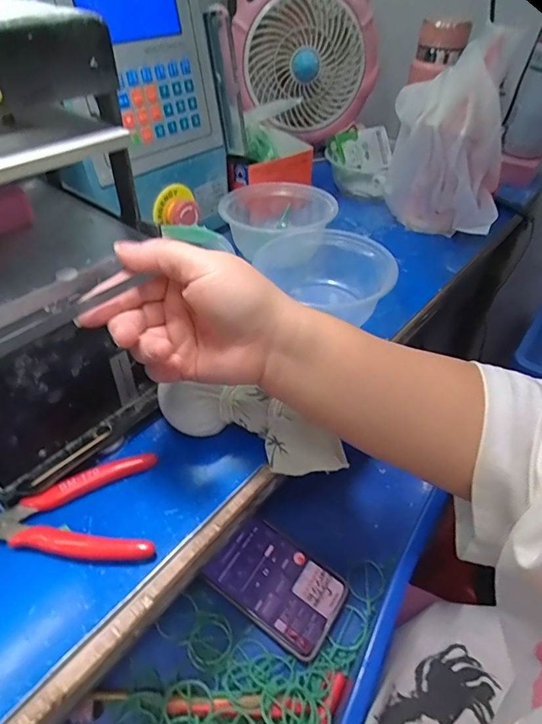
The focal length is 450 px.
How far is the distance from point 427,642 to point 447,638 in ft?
0.061

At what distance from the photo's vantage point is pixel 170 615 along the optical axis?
38.7 centimetres

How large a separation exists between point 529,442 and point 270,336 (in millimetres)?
169

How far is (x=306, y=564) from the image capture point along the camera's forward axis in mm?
422

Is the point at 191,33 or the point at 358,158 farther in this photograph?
the point at 358,158

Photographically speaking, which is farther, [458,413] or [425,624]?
[425,624]

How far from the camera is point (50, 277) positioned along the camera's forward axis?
24.9 cm

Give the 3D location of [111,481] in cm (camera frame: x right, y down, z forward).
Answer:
(-11.6, 8.7, 32.4)

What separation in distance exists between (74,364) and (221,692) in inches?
10.83

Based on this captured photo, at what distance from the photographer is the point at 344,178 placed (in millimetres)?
651

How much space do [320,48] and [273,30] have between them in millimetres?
73

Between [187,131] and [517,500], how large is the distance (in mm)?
454

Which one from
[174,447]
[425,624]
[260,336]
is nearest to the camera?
[260,336]

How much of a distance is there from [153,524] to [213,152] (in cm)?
40.2

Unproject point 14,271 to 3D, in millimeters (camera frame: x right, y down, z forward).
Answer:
(-146, -51, 255)

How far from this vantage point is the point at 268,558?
421mm

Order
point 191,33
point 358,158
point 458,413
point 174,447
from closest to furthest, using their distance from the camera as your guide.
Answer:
1. point 458,413
2. point 174,447
3. point 191,33
4. point 358,158

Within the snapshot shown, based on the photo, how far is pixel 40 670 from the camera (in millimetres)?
243

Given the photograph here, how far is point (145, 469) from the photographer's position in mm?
332

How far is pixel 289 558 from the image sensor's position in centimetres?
42.2

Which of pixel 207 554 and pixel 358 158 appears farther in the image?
pixel 358 158

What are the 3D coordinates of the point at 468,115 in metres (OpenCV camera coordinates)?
(0.210, -0.261, 0.475)

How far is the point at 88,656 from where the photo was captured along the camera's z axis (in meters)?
0.252
